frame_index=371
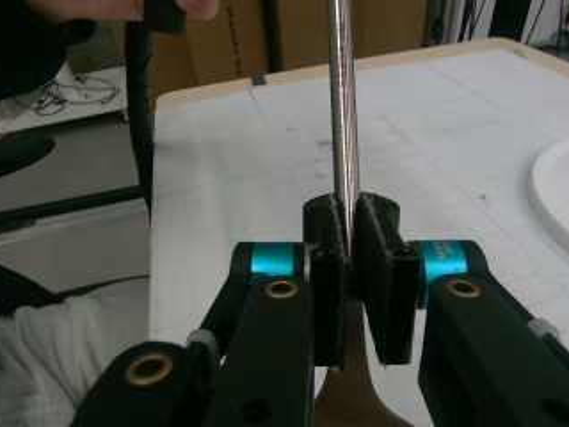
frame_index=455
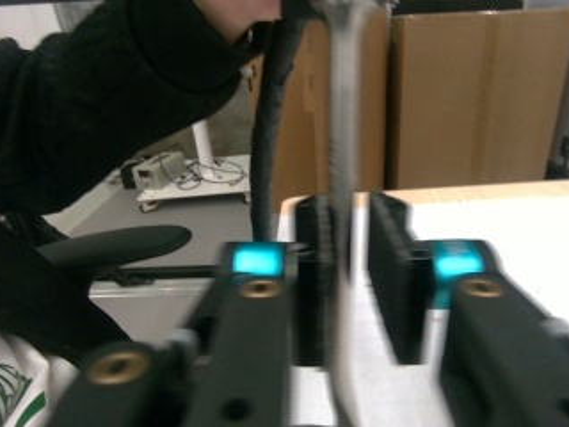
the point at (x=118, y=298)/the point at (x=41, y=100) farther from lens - The point at (x=118, y=298)
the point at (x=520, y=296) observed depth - 65 mm
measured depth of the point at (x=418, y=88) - 1642 mm
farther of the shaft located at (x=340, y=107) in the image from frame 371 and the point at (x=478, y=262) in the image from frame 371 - The shaft located at (x=340, y=107) in the image from frame 371
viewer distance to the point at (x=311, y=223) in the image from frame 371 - 96 mm
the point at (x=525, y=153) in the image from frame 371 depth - 340 mm
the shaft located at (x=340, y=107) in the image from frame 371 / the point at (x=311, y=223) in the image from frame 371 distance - 33 mm
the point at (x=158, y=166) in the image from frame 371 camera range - 383 mm
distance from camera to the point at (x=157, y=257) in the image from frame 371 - 286 mm
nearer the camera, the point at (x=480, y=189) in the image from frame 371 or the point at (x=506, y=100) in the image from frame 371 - The point at (x=480, y=189) in the image from frame 371
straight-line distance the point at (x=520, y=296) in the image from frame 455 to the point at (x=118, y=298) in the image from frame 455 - 1596 mm
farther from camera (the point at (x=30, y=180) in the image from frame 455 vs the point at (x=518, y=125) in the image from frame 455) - The point at (x=518, y=125) in the image from frame 455
